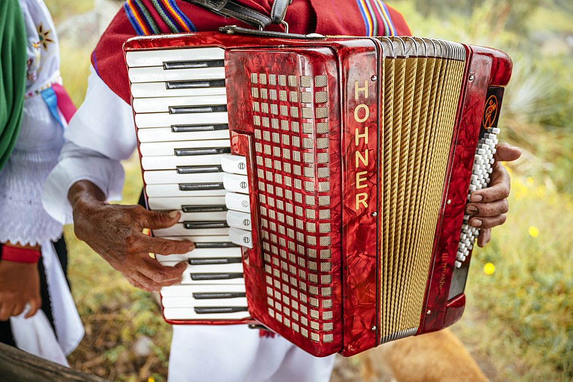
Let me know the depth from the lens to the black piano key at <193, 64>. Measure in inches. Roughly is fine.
25 inches

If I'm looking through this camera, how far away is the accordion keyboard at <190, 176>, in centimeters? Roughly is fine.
70 centimeters

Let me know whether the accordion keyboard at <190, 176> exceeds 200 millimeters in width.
No

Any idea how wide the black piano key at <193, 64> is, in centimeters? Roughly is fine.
1 centimeter

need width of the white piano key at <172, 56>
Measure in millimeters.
16 millimeters

